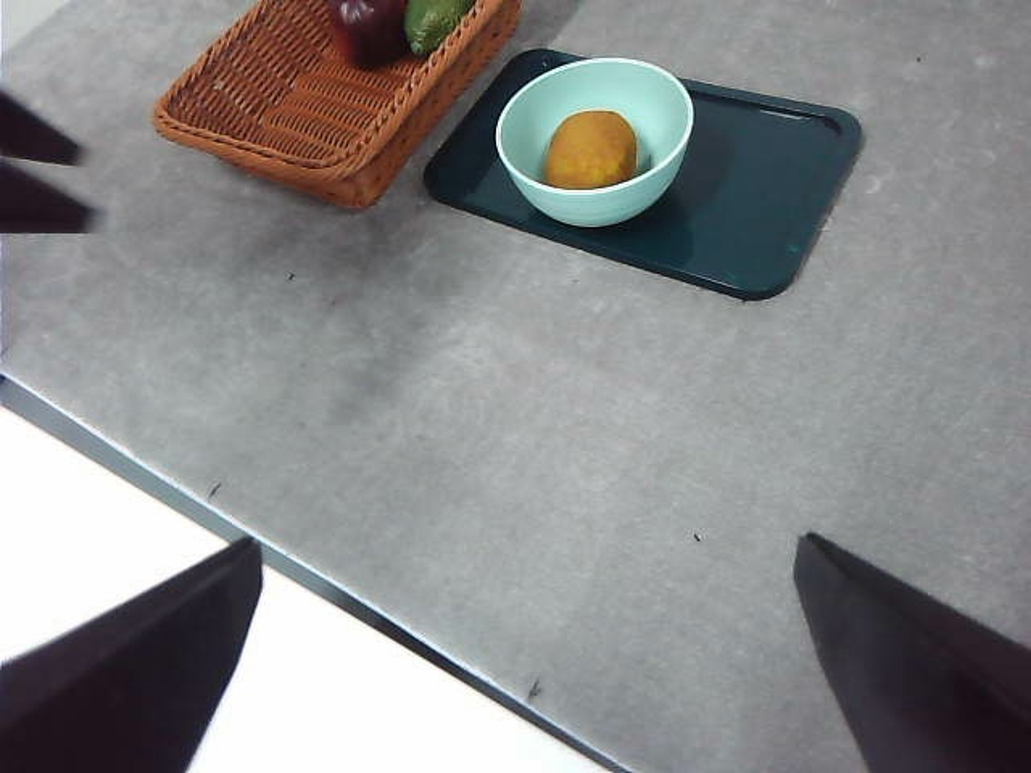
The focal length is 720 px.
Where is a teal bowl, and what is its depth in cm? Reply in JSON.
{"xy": [641, 92], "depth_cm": 47.2}
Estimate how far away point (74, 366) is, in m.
0.49
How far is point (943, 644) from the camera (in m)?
0.09
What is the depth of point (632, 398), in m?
0.41
